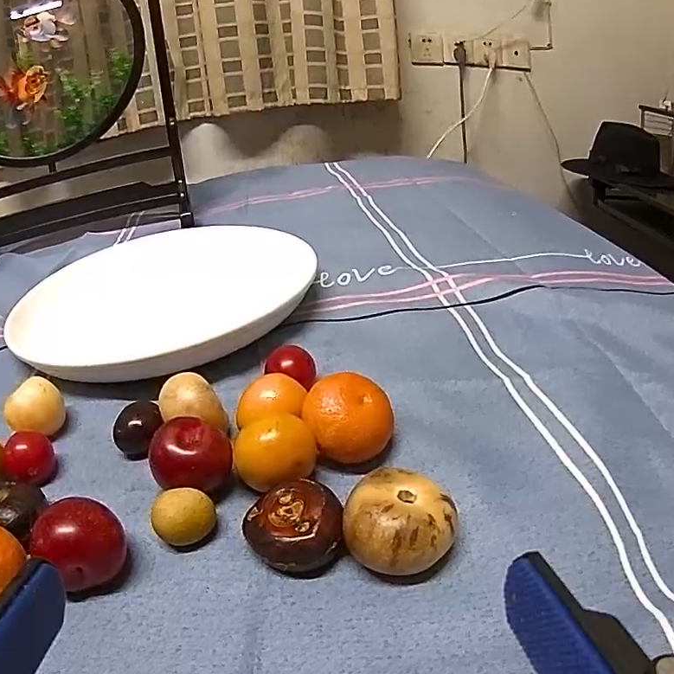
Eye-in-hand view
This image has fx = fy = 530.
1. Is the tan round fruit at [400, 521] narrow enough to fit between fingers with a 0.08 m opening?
Yes
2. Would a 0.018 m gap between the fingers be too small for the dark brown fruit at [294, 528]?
Yes
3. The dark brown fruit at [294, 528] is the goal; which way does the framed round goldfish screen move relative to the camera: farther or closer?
Closer
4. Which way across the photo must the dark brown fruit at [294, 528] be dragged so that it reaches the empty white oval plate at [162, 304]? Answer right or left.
Left
